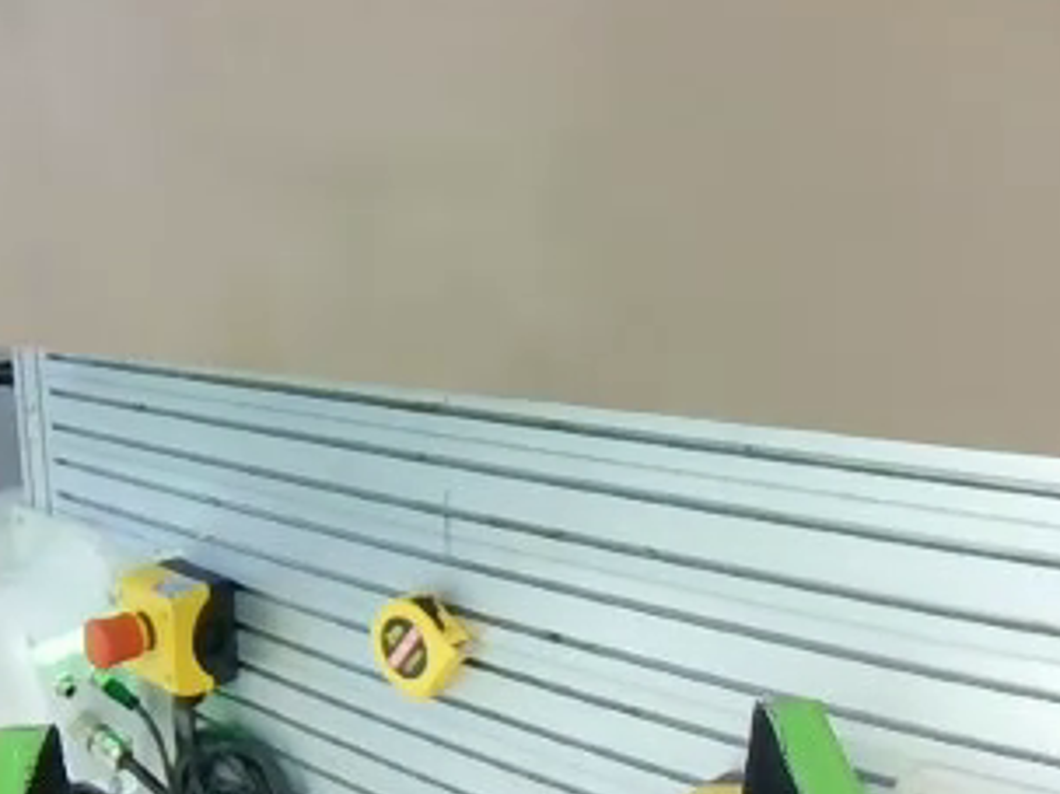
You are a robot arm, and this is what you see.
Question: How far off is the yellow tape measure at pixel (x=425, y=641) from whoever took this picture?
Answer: about 741 millimetres

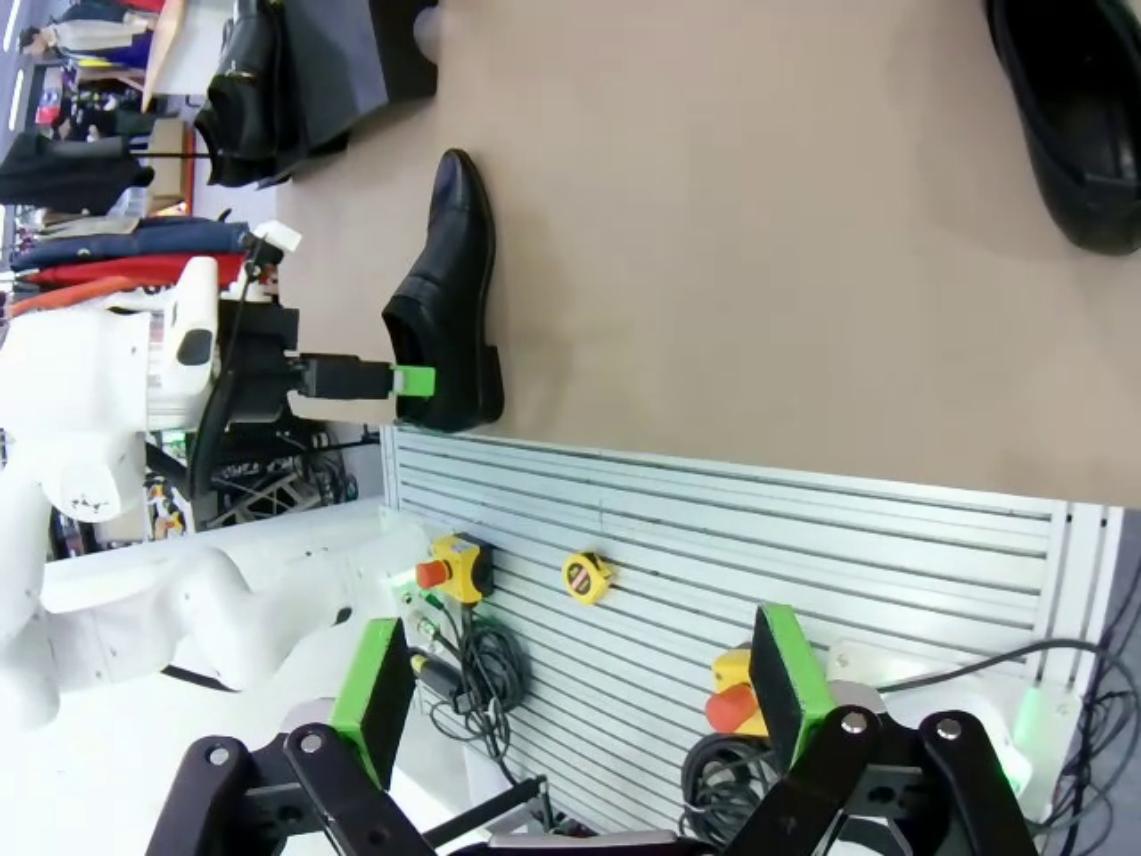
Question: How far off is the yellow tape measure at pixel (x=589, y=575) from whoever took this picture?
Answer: about 741 millimetres

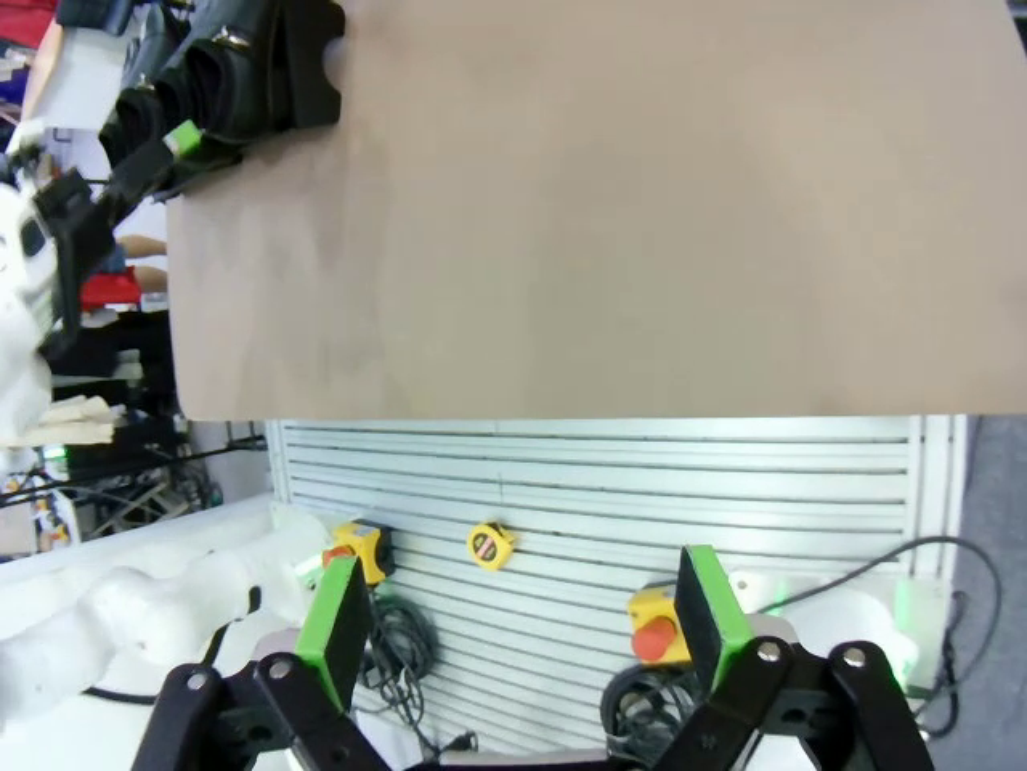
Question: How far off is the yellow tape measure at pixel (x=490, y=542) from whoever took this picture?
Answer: about 737 millimetres

